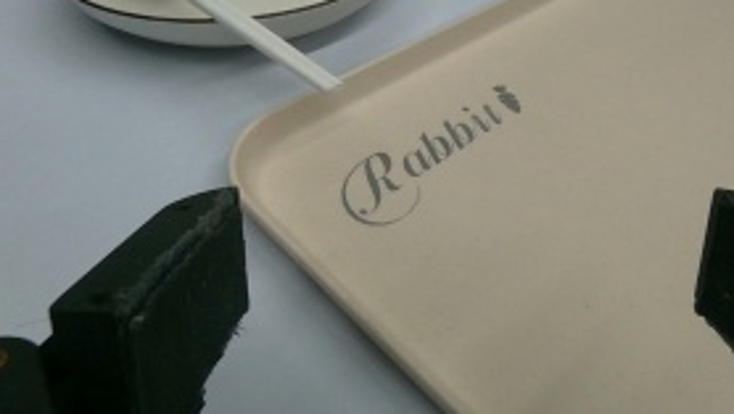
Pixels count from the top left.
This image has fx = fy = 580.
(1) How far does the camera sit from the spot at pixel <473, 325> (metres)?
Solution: Roughly 0.182 m.
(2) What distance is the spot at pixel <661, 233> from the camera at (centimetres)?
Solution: About 20.5 cm from the camera.
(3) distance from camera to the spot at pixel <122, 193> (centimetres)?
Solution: The camera is 22.7 cm from the spot at pixel <122, 193>.
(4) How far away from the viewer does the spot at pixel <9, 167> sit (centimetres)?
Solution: The camera is 23.7 cm from the spot at pixel <9, 167>.
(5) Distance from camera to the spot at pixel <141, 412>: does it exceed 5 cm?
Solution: yes
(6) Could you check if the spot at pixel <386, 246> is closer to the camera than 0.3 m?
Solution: yes
